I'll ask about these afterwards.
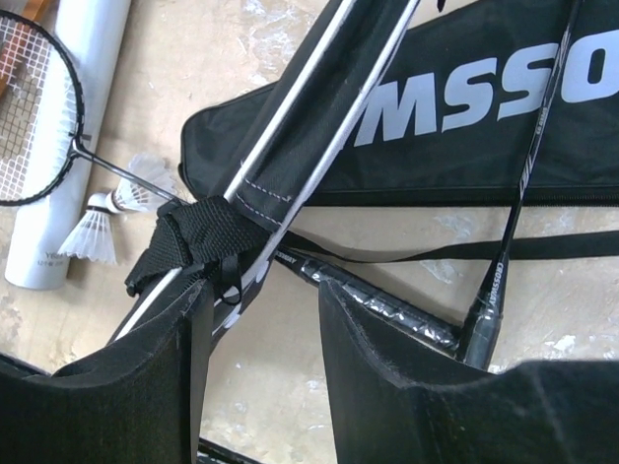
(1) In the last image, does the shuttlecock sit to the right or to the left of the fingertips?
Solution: Left.
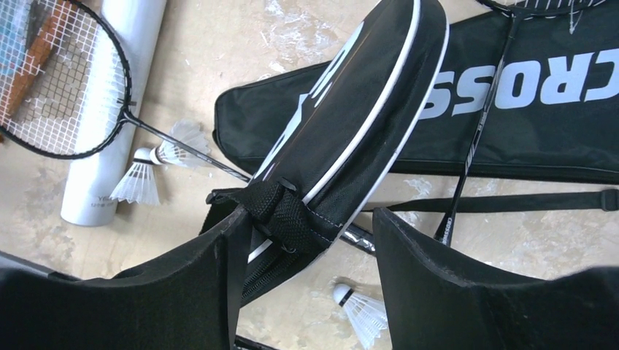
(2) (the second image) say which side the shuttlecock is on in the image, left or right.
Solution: Left.
